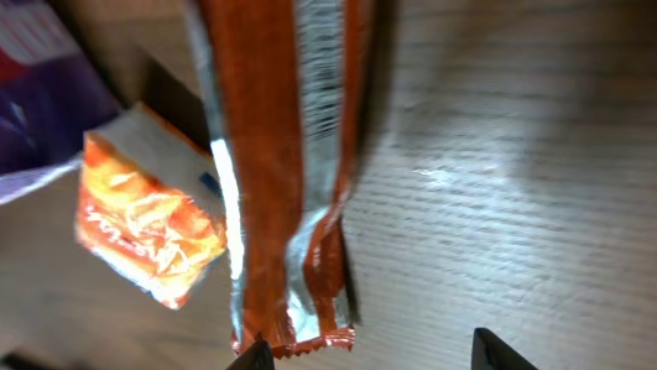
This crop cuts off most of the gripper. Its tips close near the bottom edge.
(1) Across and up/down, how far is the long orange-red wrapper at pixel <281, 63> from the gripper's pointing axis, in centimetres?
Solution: 1.7cm left, then 6.6cm up
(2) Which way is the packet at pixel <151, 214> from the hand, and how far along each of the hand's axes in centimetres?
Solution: 7.1cm left, then 1.7cm up, then 5.0cm forward
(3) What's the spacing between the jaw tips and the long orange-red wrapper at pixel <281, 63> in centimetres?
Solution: 7.1cm
